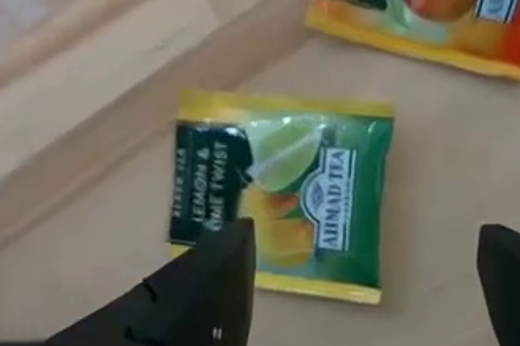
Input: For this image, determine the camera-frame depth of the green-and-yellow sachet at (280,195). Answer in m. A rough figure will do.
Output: 0.17
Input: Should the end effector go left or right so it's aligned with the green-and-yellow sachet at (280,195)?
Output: left
